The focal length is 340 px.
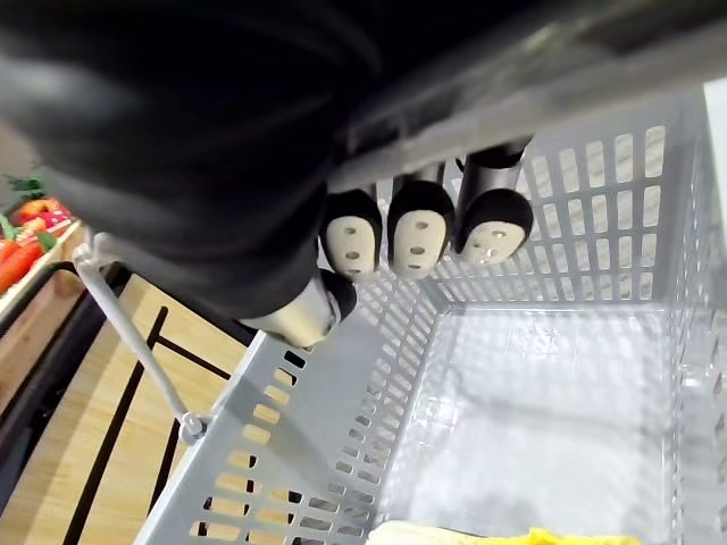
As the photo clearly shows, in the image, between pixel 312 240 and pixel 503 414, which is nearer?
pixel 312 240

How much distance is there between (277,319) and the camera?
90 millimetres

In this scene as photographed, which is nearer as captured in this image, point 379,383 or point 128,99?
point 128,99

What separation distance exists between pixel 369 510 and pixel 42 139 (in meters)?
0.327

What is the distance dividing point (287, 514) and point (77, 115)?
0.252m

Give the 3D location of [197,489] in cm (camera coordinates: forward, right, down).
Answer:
(17.3, -7.9, 10.3)

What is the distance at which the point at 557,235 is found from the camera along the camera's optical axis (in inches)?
10.00

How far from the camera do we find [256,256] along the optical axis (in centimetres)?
6.6

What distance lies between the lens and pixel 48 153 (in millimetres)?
47

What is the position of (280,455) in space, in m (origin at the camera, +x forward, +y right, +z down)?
(0.222, -0.048, 0.110)

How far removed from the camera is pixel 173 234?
57mm

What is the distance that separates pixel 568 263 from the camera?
0.898ft

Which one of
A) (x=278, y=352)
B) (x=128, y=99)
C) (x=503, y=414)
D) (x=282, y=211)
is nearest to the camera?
(x=128, y=99)

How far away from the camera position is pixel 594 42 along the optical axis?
0.045 m

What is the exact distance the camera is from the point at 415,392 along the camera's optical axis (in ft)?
1.118

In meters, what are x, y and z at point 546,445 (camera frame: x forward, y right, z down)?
(0.267, 0.150, 0.125)

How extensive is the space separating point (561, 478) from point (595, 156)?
22.3 cm

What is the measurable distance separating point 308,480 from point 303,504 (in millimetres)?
15

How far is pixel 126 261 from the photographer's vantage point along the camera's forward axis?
0.068m

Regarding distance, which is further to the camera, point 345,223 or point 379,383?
point 379,383

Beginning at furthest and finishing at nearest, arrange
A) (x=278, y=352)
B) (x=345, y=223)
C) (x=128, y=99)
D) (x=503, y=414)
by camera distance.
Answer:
(x=503, y=414), (x=278, y=352), (x=345, y=223), (x=128, y=99)

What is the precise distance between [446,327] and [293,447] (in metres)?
0.204

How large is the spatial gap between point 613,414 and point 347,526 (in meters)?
0.220
